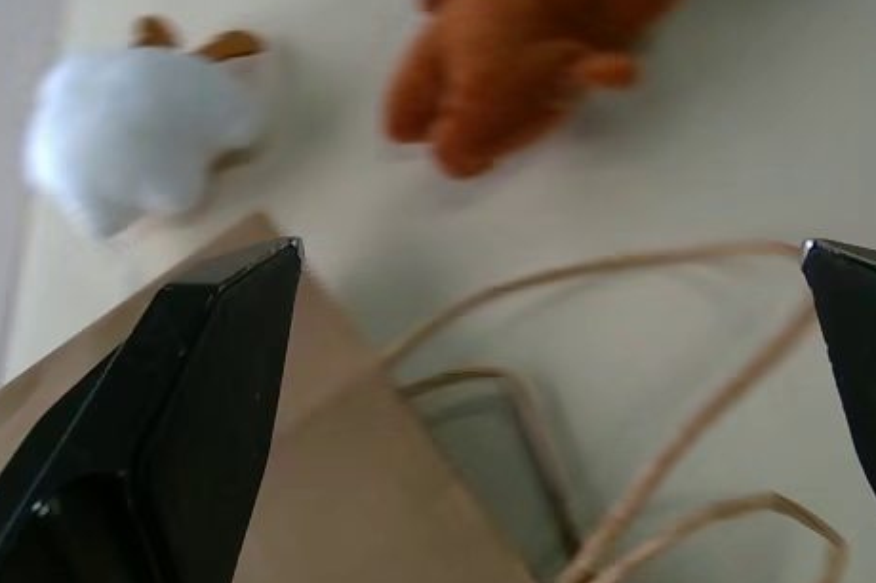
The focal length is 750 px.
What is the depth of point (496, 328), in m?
0.20
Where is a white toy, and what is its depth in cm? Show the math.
Pixel: (132, 128)
Edges: (30, 180), (237, 79)
Size in the image = √((237 - 30)² + (180 - 79)²) = 230 px
Real size ≈ 7.6 cm
Distance from the camera = focal length × real size / size in the image = 750 × 7.6 / 230 = 24.8 cm
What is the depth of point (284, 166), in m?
0.26
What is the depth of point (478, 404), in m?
0.20
